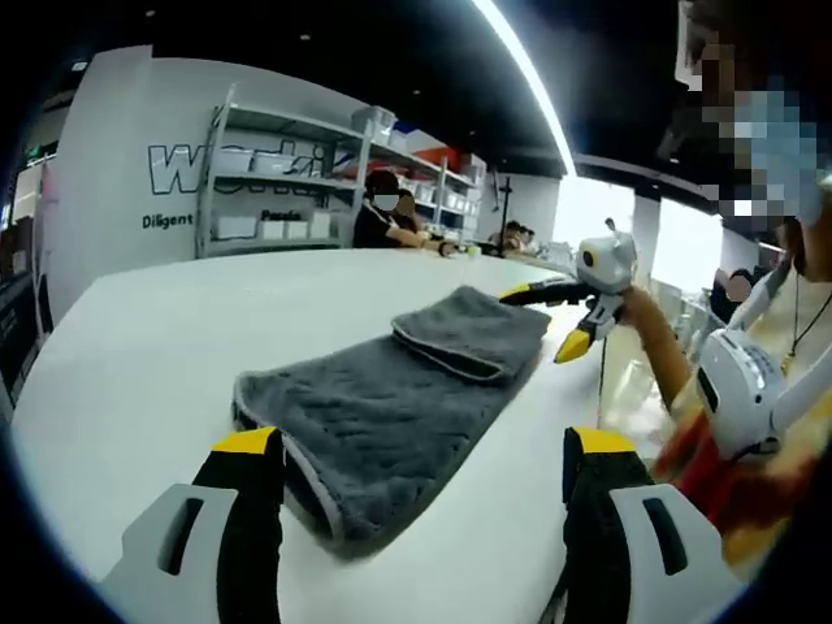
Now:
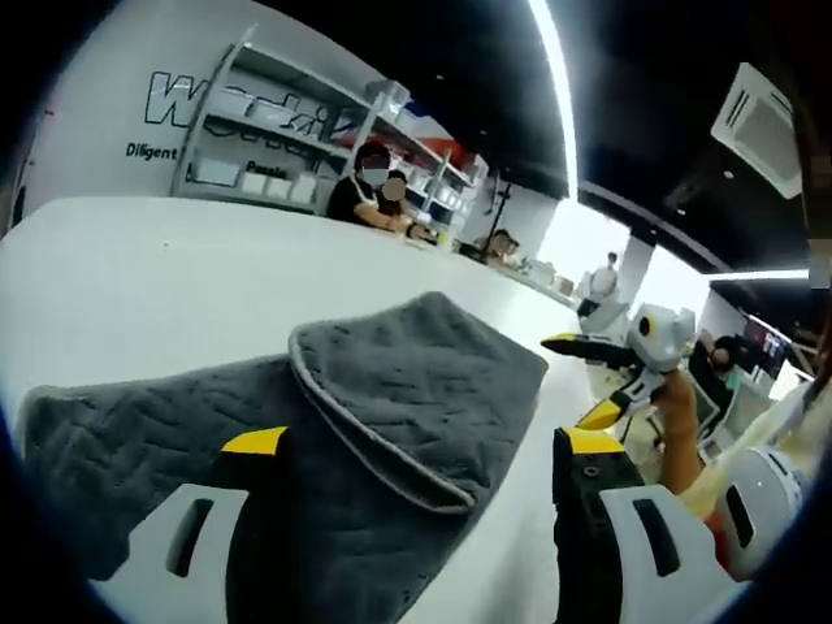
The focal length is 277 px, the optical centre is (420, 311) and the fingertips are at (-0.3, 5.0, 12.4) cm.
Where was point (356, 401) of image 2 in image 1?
[436, 344]
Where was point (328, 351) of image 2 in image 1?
[413, 326]
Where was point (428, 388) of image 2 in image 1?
[472, 337]
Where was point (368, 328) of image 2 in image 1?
[430, 313]
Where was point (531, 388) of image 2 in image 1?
[540, 331]
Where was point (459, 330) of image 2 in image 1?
[487, 306]
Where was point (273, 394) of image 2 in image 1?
[391, 350]
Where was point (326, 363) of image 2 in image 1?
[415, 331]
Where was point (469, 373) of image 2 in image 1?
[497, 328]
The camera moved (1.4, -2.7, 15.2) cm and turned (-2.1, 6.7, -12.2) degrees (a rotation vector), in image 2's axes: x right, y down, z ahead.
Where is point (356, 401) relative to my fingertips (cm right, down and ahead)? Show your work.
In image 1: (436, 344)
Lens distortion: small
Without the rotation = (436, 344) rotated by (2.1, -6.7, 12.2) degrees = (398, 333)
Parallax in y = 333 - 401 = -68 px
Pixels from centre = 333 - 311 = 22 px
Depth = (focal length * move down - pixels from centre * move ahead) / parallax = (277 * (-2.7) - 22 * 15.2) / (-68) = (-747.9 - 334.4) / (-68) = -1082.3 / (-68) = 15.9 cm
Right of the camera ~ -3.9 cm
Down from the camera ~ 5.4 cm
Offset = (right, down, depth) - fingertips = (-3.9, 5.4, 15.9) - (-0.3, 5.0, 12.4) = (-3.6, 0.4, 3.5) cm
Is that point where the fingertips would close? no
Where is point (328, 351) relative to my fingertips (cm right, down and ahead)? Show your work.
In image 1: (413, 326)
Lens distortion: too large to triangulate
Depth by eye ~ 18.0 cm
Right of the camera ~ -6.3 cm
Down from the camera ~ 2.7 cm
Offset = (right, down, depth) - fingertips = (-6.3, 2.7, 18.0) - (-0.3, 5.0, 12.4) = (-6.0, -2.3, 5.6) cm
Is that point where the fingertips would close? no
